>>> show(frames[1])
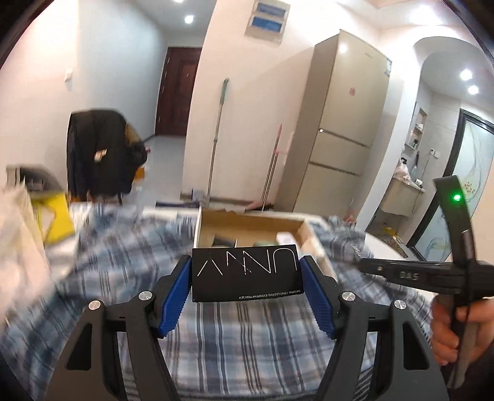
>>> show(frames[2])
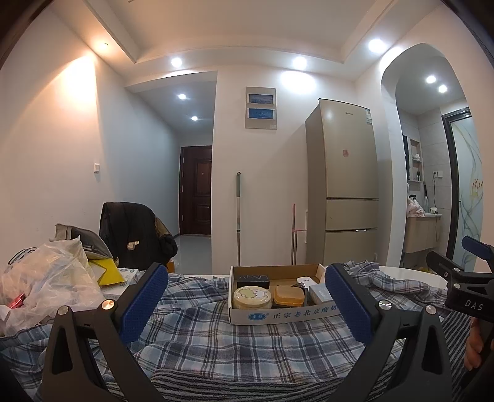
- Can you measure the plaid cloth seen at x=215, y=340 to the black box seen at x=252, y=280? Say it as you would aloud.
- Sixteen centimetres.
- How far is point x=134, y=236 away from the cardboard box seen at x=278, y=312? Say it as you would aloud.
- One hundred thirty-seven centimetres.
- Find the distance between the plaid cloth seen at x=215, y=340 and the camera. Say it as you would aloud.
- Twenty-five centimetres.
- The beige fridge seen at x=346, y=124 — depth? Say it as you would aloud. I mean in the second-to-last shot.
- One hundred twelve centimetres.
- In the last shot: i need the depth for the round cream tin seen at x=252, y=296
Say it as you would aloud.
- Thirty-one centimetres.
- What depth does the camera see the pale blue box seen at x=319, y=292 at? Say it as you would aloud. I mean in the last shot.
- Thirty-three centimetres.
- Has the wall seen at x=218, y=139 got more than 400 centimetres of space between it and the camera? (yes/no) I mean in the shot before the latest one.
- No.
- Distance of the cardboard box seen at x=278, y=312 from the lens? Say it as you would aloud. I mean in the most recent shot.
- Twenty-nine centimetres.
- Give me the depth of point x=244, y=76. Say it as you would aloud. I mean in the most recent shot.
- One hundred seventy-five centimetres.
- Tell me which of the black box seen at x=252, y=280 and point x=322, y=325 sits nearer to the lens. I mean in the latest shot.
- Point x=322, y=325.
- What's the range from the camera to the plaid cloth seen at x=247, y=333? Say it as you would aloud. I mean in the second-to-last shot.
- Twenty-two centimetres.
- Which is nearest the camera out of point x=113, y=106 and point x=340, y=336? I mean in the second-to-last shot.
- Point x=340, y=336.
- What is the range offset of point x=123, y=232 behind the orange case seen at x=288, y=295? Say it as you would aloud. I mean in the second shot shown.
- Ninety-two centimetres.
